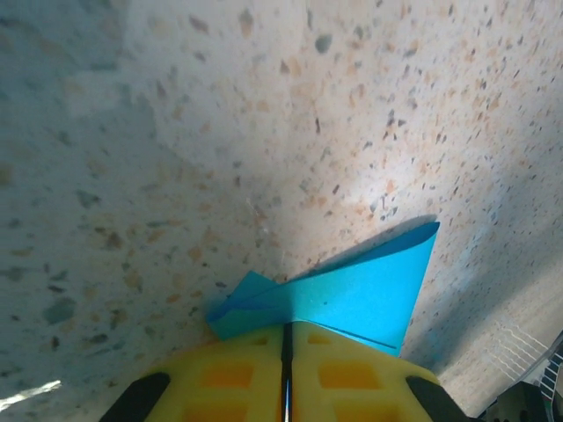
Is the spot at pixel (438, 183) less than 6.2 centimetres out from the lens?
No.

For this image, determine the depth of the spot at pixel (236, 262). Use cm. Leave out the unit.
7.2

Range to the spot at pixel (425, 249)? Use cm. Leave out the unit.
11.4

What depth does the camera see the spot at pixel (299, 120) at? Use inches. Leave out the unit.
2.5

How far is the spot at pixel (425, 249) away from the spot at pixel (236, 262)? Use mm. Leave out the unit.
71

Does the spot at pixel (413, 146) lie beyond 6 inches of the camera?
No.

